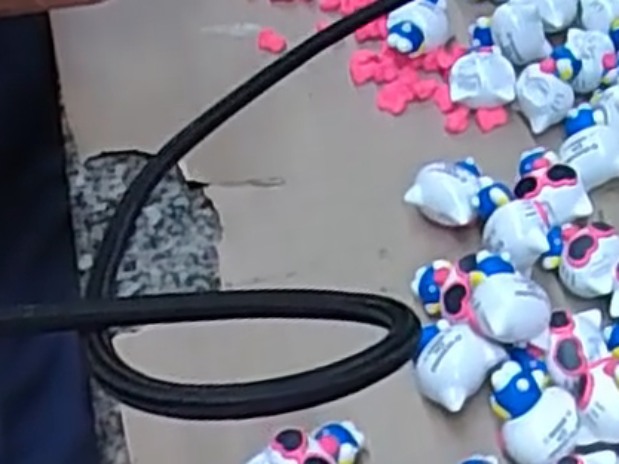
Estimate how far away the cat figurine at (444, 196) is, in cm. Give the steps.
Edge pixels: (404, 194), (478, 193)
True size ~ 2.7 cm
Apparent size = sqrt((478 - 404)**2 + (194 - 193)**2) = 74 px
Focal length ~ 1010 px
Distance = focal length * true size / apparent size = 1010 * 2.7 / 74 = 36.9 cm
